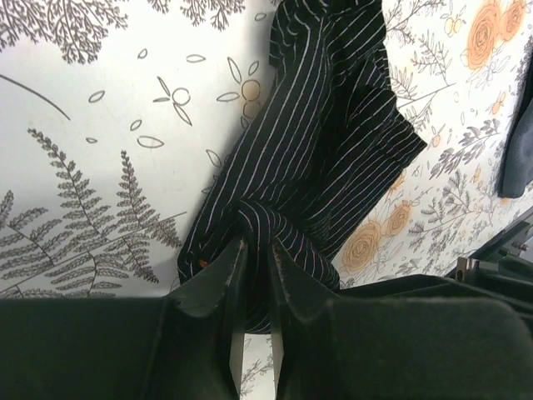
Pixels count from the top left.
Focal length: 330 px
How far left or right should I steer the arm to line up with the garment at (x=330, y=142)?
A: left by 3.5 centimeters B: right by 3.5 centimeters
Answer:
B
Is the gripper going to be short of the garment at (x=330, y=142) even after moving 5.3 centimeters in the direction it points?
A: No B: Yes
Answer:
A
What left-right shift would put the TCP in line with the fern-print table cover at (x=130, y=97)?
A: right by 4.4 centimeters B: left by 4.4 centimeters
Answer:
B
remaining end effector advance to the fern-print table cover at (x=130, y=97)?
A: 3.3 centimeters B: 1.9 centimeters C: 5.7 centimeters D: 9.8 centimeters
Answer:
B
